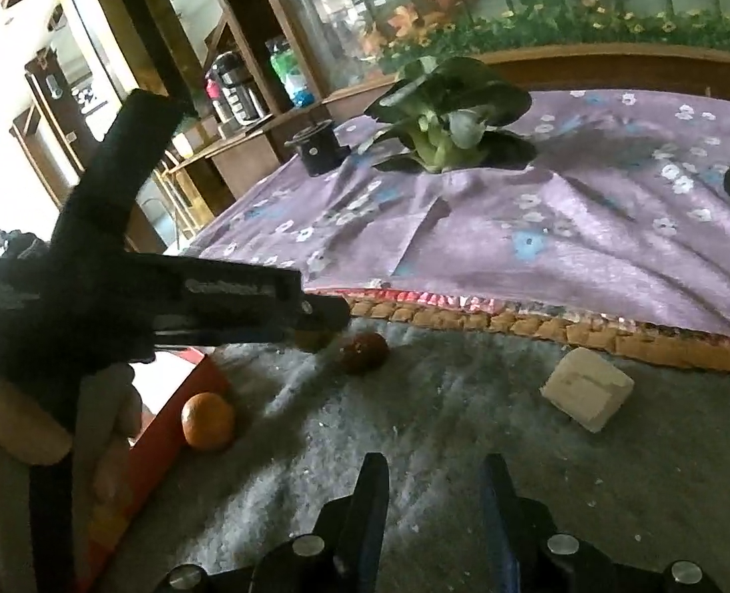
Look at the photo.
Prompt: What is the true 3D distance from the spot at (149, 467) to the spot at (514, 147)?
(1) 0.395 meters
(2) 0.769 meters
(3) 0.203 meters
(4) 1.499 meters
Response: (1) 0.395 meters

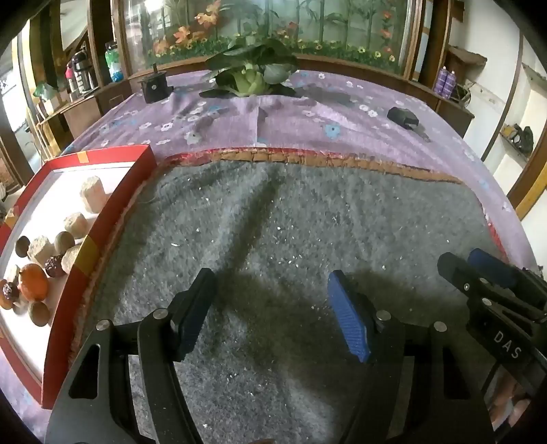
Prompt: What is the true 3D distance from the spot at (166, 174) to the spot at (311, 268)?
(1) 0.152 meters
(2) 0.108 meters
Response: (1) 0.152 meters

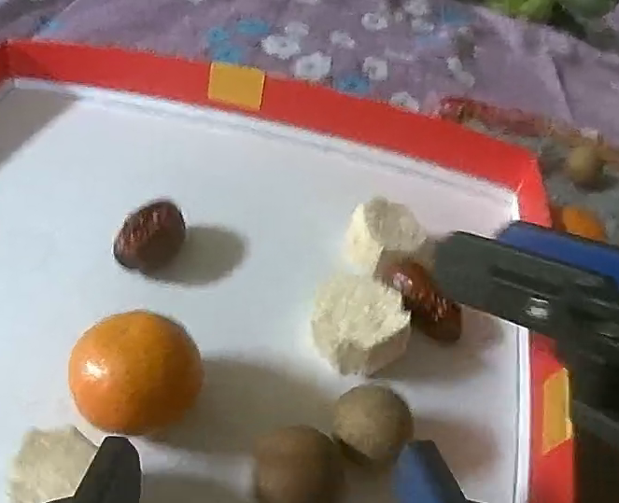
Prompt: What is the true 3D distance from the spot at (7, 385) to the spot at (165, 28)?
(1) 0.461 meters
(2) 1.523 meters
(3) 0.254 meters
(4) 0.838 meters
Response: (3) 0.254 meters

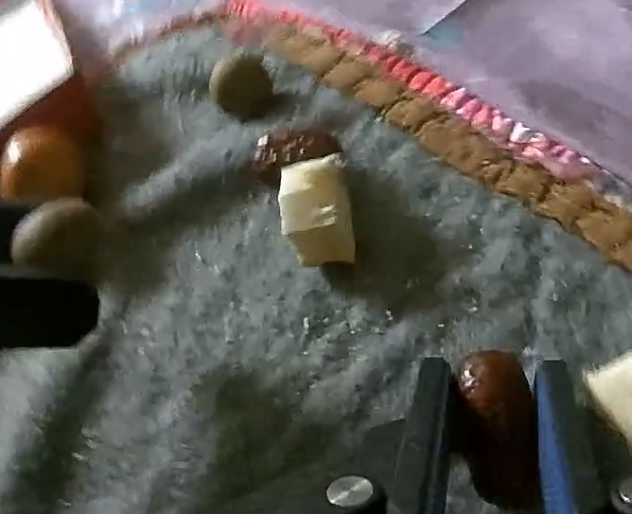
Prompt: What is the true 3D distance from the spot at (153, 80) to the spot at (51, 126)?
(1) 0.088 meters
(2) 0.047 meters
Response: (2) 0.047 meters

